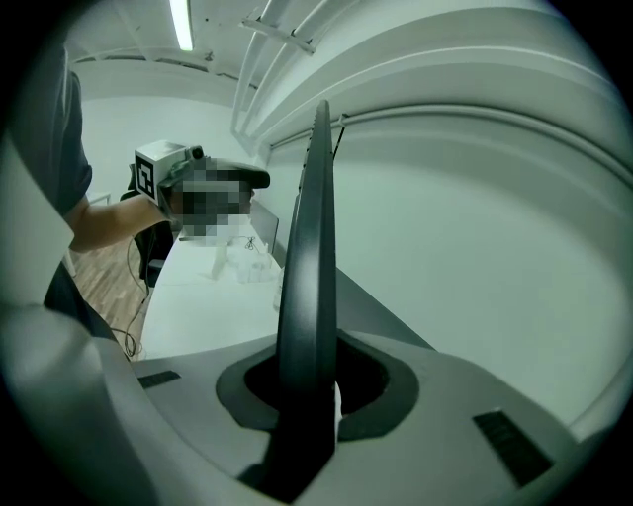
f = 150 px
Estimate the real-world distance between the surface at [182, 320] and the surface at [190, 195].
Roughly 44.0 cm
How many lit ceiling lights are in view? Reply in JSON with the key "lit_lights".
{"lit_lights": 1}
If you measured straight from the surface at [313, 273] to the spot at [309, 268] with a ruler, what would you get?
Roughly 0.3 cm
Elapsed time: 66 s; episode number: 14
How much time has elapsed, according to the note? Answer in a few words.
66 s
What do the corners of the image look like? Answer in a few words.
Dark, almost black
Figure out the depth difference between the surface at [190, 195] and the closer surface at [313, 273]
Roughly 5.8 cm
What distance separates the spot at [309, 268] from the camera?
Roughly 8.0 cm
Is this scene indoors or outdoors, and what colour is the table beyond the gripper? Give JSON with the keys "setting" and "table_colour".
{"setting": "indoors", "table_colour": "white"}
